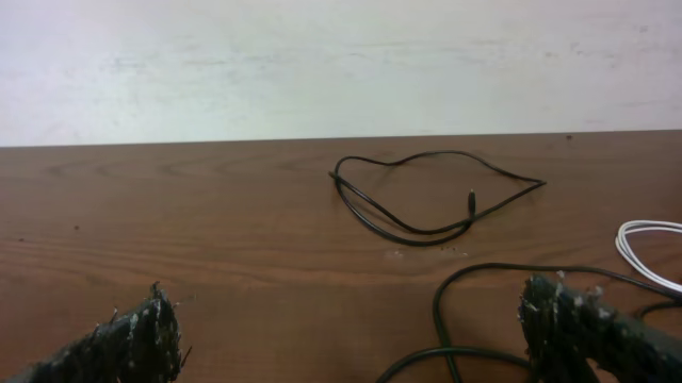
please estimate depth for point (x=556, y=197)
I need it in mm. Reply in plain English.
Point (x=556, y=197) sits about 427 mm away.
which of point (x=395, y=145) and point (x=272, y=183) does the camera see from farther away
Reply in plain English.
Point (x=395, y=145) is the farther one.
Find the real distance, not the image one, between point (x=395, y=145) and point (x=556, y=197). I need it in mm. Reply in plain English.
roughly 247 mm
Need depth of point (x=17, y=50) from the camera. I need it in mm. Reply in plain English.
I'd say 578 mm.
